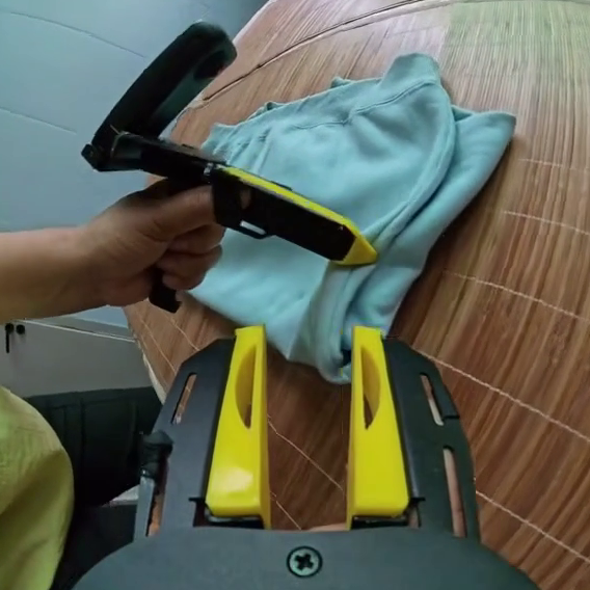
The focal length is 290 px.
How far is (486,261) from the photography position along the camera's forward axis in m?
0.192

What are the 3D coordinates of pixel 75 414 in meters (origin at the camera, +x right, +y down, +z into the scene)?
(-0.398, 0.194, 0.403)

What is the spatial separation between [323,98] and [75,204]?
158.3 centimetres

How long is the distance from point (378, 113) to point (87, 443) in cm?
63.8

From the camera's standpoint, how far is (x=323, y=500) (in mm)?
219

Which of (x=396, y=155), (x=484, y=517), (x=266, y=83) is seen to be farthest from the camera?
(x=266, y=83)

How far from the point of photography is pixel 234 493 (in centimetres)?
5.7

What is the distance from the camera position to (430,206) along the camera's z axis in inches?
8.19

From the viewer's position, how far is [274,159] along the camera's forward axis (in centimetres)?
36.3

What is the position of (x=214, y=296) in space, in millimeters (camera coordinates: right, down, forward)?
(-108, 0, 382)

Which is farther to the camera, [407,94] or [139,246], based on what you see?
[407,94]

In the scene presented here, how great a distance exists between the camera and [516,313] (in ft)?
0.542

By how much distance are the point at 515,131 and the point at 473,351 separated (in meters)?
0.203

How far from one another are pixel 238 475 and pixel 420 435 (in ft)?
0.164

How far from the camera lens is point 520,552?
0.334 feet

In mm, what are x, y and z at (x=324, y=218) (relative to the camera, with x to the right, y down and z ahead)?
(18, -48, 178)

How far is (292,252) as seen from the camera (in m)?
0.313

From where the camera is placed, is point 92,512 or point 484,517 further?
point 92,512

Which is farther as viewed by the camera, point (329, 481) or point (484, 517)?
point (329, 481)

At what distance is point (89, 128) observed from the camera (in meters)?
1.235

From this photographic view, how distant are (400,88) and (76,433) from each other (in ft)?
2.194

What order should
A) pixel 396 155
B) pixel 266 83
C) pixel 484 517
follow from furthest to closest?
pixel 266 83 > pixel 396 155 > pixel 484 517

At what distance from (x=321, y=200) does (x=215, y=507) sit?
0.923 ft
